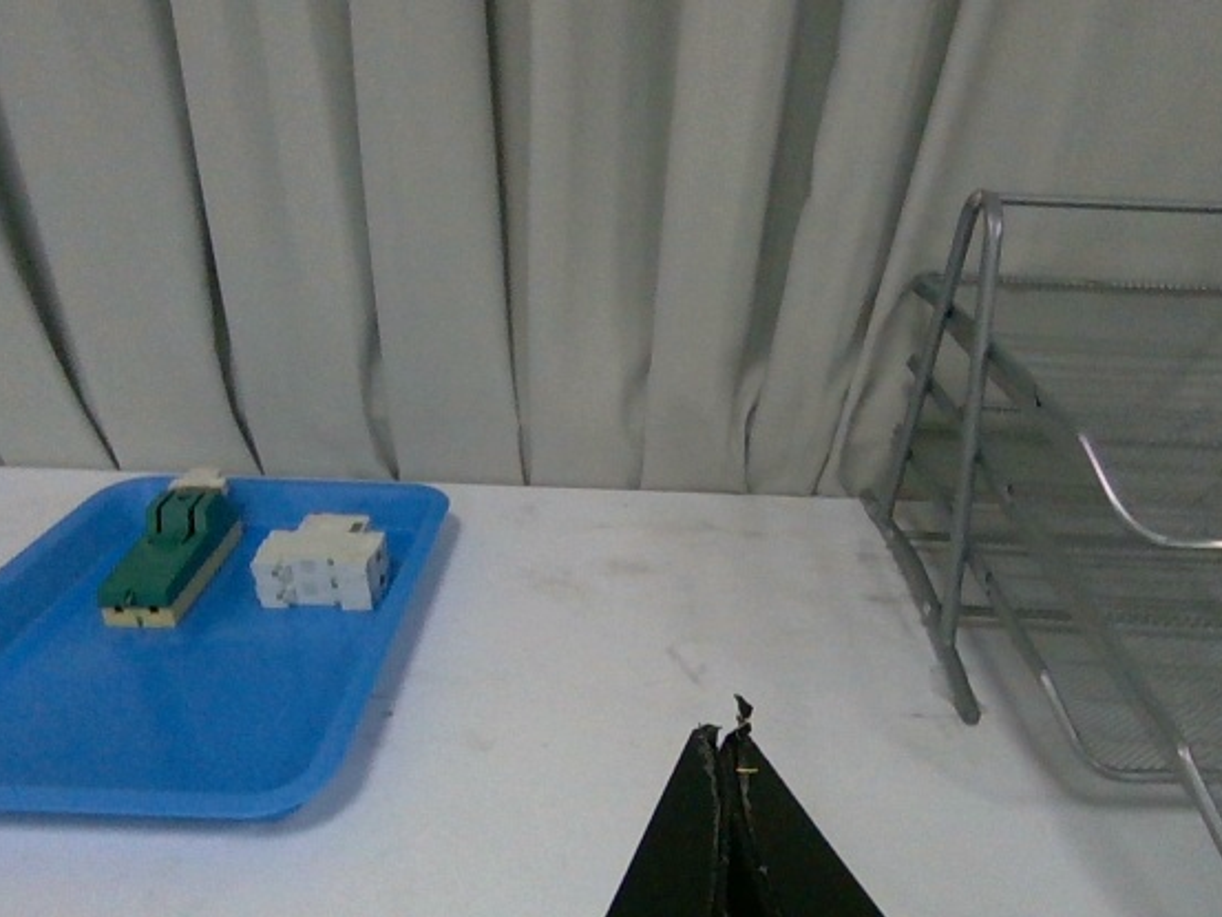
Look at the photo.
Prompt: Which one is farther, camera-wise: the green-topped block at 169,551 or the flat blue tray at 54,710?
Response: It's the green-topped block.

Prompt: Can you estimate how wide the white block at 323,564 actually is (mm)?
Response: Just about 82 millimeters.

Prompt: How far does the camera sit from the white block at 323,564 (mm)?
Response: Maybe 557 millimeters.

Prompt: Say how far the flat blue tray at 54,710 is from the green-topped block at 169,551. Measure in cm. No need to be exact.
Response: 12 centimeters or so.

